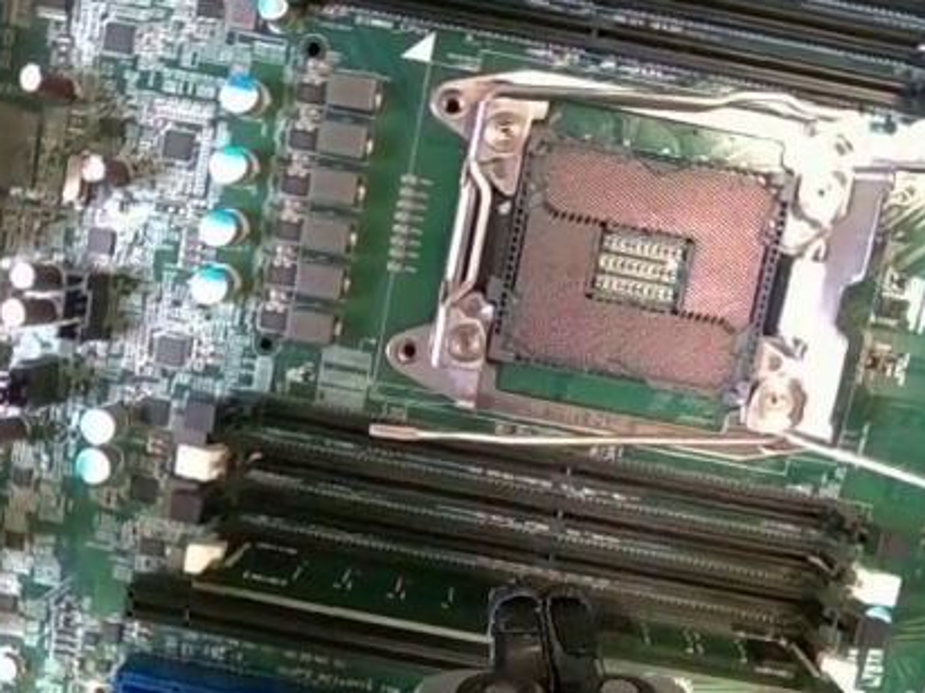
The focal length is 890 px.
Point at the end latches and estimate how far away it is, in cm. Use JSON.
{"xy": [876, 590], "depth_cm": 18.7}
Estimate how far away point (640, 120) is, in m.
0.194
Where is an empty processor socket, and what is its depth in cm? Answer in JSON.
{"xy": [640, 275], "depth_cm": 19.8}
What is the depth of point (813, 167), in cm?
19.3
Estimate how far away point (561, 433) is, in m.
0.202
